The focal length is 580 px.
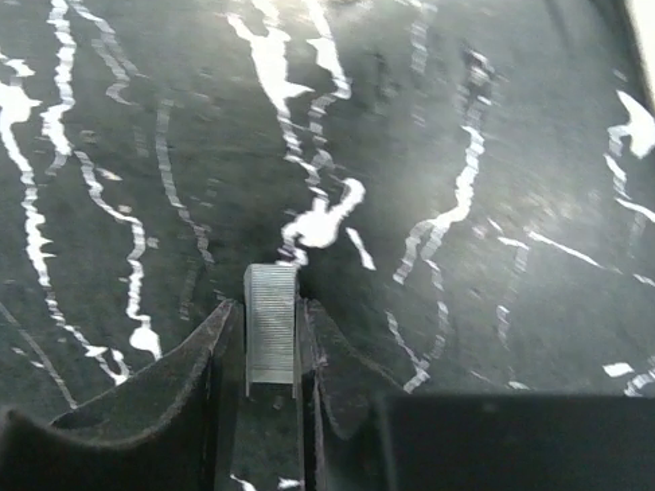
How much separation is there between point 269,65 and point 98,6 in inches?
1.65

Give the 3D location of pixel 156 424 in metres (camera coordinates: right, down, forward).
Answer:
(-0.021, 0.022, 0.071)

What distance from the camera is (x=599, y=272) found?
0.147m

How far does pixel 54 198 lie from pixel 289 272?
0.208 ft

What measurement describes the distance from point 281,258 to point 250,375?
0.114 ft

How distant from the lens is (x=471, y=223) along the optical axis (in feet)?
0.475

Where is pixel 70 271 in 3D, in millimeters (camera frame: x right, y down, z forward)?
(-68, 7, 152)

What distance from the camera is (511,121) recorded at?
137 millimetres

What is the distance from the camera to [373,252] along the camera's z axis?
0.147 meters

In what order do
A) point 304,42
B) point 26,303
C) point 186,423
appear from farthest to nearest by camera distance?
1. point 26,303
2. point 304,42
3. point 186,423

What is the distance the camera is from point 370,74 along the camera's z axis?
13.5 cm

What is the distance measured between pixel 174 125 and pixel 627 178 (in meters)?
0.108

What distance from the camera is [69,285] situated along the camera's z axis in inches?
6.01

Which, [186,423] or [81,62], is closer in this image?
[186,423]

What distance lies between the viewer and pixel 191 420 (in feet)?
0.295

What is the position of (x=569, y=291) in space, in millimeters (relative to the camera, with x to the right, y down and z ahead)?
(60, 11, 149)

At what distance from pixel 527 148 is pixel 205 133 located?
7.7cm

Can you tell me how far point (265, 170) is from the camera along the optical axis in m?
0.142

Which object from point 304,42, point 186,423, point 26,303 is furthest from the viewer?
point 26,303

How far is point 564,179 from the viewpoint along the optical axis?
0.141 metres

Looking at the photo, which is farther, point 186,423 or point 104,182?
point 104,182

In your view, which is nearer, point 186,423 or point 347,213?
point 186,423
